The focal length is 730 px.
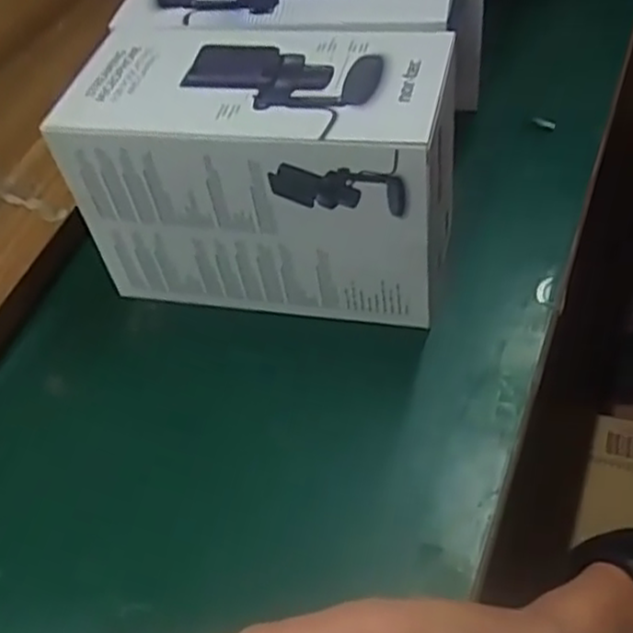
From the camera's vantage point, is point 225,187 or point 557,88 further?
point 557,88

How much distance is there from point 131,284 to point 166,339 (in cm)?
5.2

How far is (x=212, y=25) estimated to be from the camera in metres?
0.495

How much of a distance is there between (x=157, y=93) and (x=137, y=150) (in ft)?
0.131

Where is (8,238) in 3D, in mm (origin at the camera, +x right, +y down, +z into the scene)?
(-240, -61, 575)

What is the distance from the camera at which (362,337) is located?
0.500 m

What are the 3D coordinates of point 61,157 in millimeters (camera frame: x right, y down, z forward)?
(-158, -98, 456)

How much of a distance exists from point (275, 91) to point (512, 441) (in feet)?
0.809

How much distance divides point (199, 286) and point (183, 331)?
0.112ft

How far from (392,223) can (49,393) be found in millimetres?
259

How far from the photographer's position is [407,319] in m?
0.488

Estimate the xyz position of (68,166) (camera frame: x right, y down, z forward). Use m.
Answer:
(-0.154, -0.093, 0.459)

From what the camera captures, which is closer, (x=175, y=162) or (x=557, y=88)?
(x=175, y=162)

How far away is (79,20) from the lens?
83.5 centimetres

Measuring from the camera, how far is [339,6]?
0.489 metres

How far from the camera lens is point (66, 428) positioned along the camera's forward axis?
479 mm

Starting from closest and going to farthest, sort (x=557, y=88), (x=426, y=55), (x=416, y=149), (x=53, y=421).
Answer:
(x=416, y=149) < (x=426, y=55) < (x=53, y=421) < (x=557, y=88)

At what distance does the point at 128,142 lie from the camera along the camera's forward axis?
1.405 feet

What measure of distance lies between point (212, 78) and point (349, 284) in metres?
0.153

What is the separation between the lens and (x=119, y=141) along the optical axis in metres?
0.430

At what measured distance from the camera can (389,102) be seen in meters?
0.404

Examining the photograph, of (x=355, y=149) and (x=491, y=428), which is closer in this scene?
(x=355, y=149)

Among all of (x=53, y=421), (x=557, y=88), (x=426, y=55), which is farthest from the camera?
(x=557, y=88)
